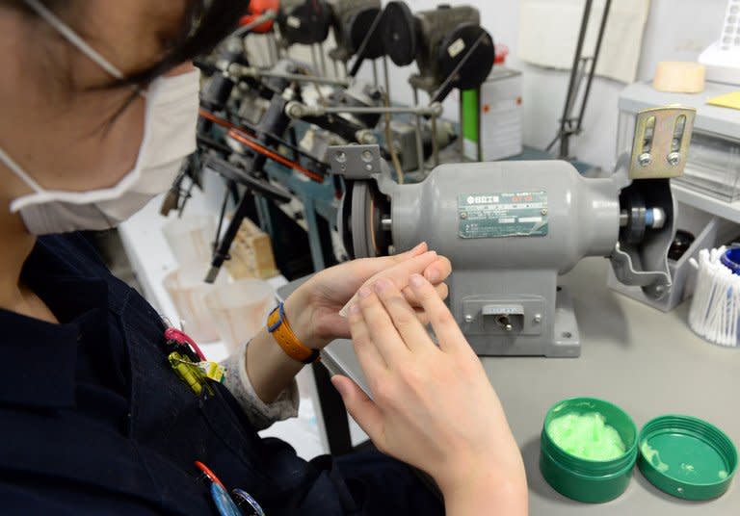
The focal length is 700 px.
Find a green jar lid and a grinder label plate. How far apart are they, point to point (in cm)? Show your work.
Green jar lid: at (686, 457), depth ≈ 59.2 cm
Grinder label plate: at (502, 215), depth ≈ 65.7 cm
Difference in the image plane ≈ 25.3 cm
Depth difference = 65.7 - 59.2 = 6.5 cm
Straight-line distance = sqrt(difference in the image plane^2 + depth difference^2) = sqrt(25.3^2 + 6.5^2) = 26.1 cm
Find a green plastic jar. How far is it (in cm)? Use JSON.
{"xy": [583, 469], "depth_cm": 56.4}
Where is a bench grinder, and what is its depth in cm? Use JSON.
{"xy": [523, 229], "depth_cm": 65.7}
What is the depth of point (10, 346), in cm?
47.9
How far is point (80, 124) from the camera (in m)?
0.451
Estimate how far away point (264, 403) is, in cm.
74.6
